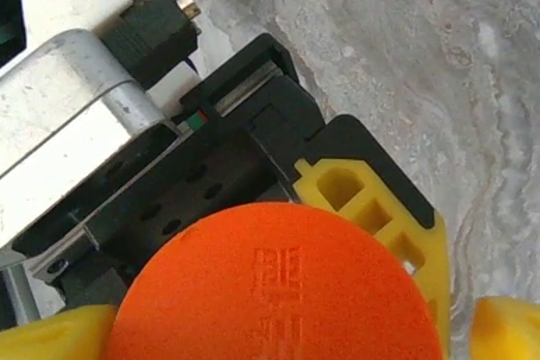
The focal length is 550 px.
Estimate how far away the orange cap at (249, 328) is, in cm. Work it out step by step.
Real size ≈ 4.5 cm
Opposite edges: (113, 328), (434, 328)
Size in the image = 434 - 113 = 321 px
Distance = focal length × real size / size in the image = 550 × 4.5 / 321 = 7.7 cm
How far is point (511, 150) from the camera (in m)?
0.389
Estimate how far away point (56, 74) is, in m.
0.091
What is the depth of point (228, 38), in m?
0.528
